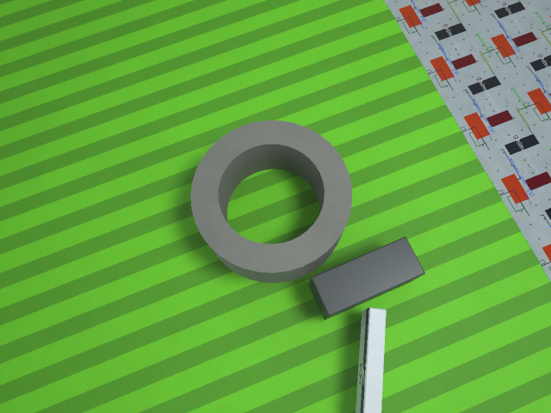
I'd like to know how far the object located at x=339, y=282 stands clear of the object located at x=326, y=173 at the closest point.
Around 0.8cm
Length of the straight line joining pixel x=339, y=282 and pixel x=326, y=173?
Around 7.8cm
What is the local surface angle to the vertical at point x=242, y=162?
Around 0°
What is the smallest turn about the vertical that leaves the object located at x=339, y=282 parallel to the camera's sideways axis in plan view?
Around 23°
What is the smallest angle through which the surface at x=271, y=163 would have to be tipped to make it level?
Around 90°
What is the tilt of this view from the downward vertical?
Around 18°
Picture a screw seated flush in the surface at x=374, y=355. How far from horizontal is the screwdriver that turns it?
Around 90°
